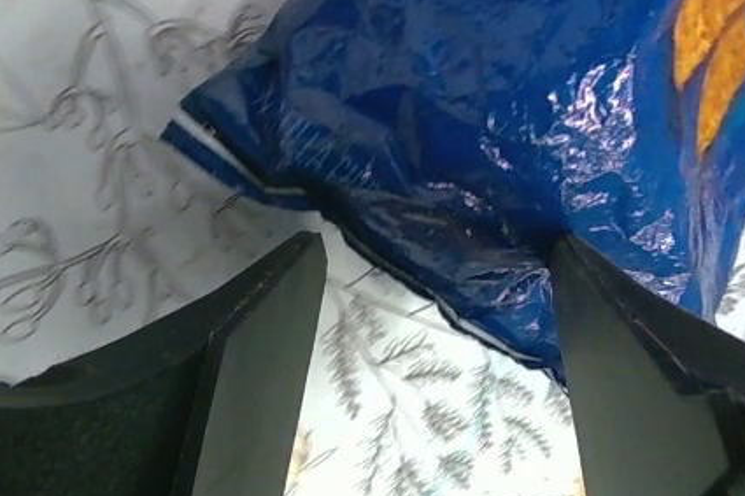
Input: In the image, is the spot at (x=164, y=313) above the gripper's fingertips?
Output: no
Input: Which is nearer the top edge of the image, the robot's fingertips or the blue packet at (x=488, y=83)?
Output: the blue packet at (x=488, y=83)
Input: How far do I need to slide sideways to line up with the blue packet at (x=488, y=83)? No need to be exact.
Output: 1 cm right
